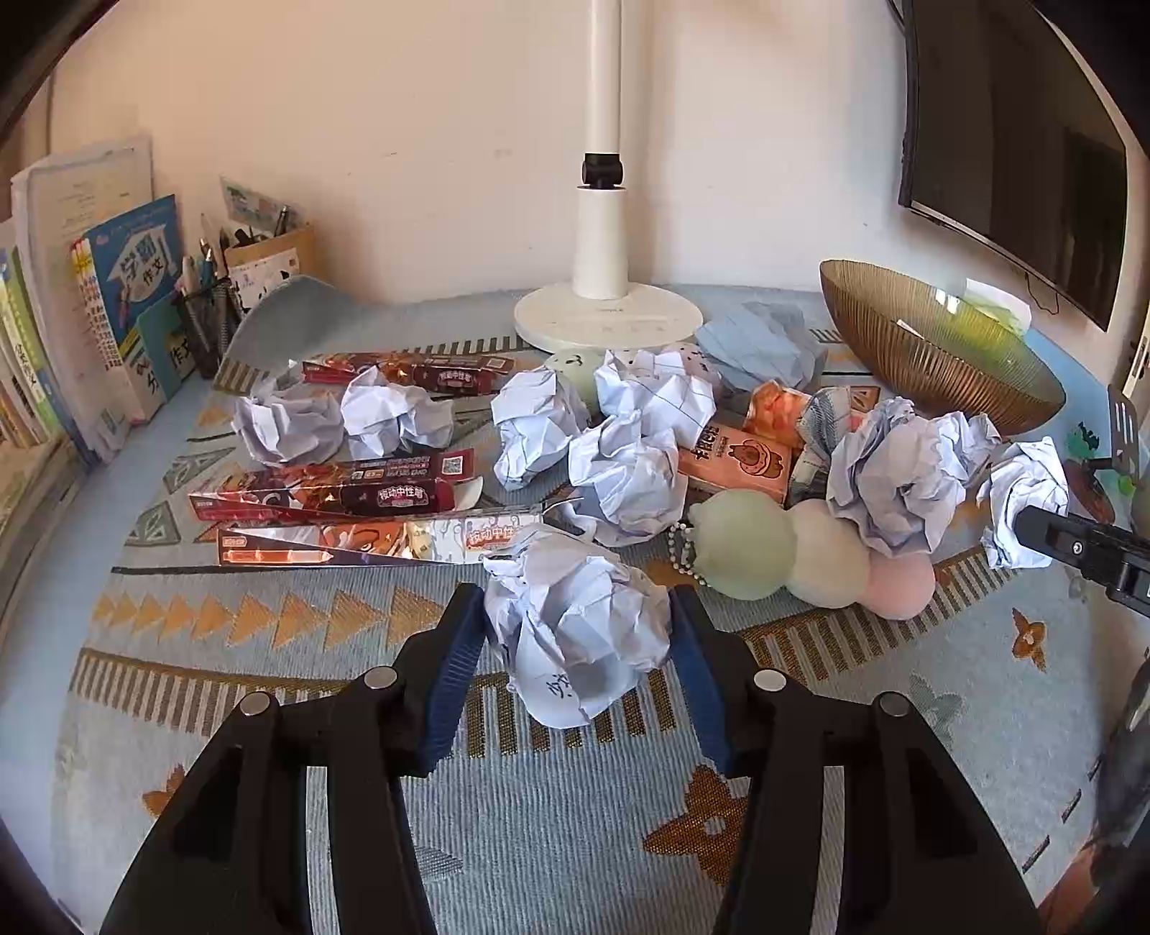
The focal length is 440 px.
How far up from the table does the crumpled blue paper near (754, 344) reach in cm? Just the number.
6.8
